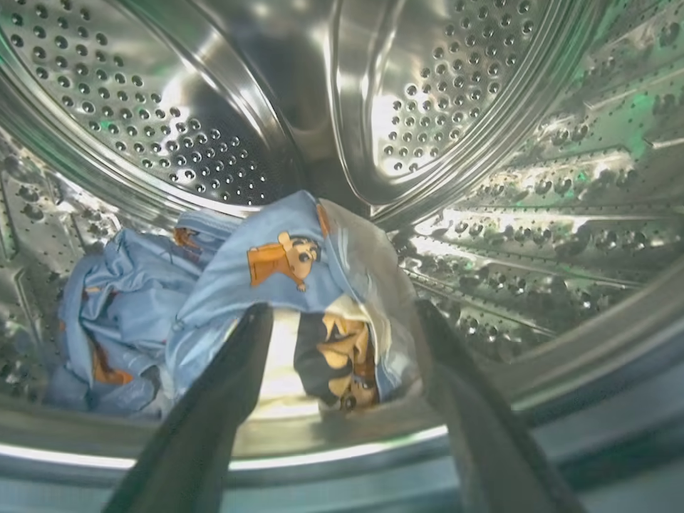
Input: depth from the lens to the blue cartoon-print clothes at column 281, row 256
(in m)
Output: 0.211 m
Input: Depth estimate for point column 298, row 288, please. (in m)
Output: 0.195 m
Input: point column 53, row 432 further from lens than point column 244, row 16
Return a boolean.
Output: false
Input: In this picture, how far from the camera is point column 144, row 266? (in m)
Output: 0.236 m
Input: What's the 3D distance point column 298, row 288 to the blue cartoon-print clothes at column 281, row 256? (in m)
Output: 0.027 m
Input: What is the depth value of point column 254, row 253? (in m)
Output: 0.215 m
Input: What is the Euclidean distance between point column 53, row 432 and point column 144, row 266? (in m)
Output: 0.113 m
